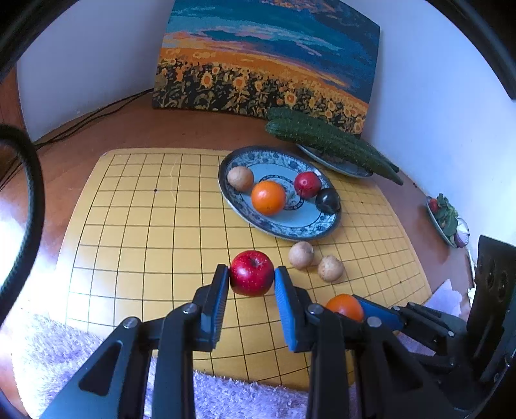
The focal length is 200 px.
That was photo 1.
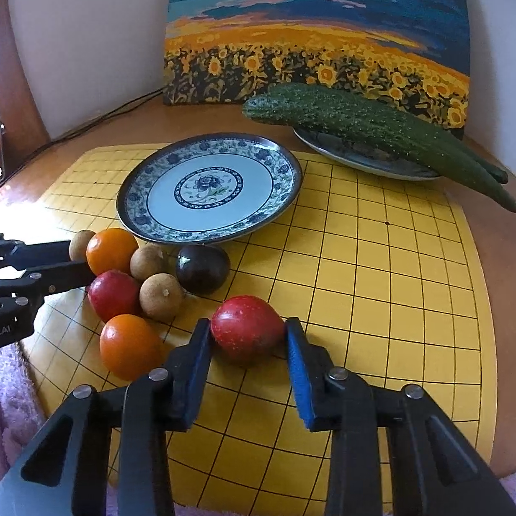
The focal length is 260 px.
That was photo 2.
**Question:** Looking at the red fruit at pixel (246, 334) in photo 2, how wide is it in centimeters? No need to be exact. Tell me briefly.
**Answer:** 3 centimetres or so.

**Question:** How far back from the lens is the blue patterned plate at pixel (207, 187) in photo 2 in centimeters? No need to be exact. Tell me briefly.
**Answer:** Somewhere near 20 centimetres.

